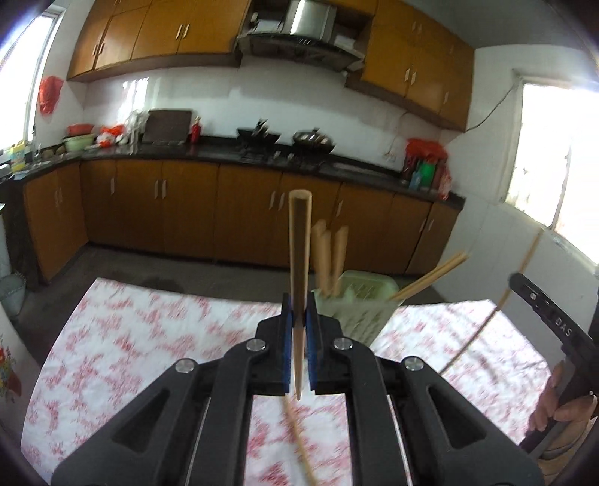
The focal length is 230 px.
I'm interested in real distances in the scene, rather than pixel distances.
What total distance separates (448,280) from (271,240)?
57.63 inches

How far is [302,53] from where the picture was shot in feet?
3.706

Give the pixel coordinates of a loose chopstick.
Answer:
[301, 448]

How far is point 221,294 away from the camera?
125.8 cm

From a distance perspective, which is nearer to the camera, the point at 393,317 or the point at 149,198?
the point at 393,317

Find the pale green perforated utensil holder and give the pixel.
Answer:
[359,299]

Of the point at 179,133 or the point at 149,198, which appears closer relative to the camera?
the point at 149,198

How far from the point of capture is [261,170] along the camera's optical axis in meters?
1.209

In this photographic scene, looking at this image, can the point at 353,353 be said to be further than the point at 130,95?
No

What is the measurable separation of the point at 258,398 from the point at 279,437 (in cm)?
6.4

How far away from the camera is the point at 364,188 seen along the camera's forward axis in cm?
134.1

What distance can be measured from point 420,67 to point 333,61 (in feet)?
2.180

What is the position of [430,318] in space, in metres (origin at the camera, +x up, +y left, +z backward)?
(-0.182, -0.322, -0.471)

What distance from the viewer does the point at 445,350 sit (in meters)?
0.375

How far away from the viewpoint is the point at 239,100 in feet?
4.690

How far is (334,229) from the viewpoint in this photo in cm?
144.7

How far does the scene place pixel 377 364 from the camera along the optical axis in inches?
2.59

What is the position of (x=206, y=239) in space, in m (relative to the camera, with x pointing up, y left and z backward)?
(0.028, 0.565, -1.352)

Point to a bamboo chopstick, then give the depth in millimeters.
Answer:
(299, 243), 87 millimeters

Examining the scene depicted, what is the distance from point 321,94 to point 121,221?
169.5 cm
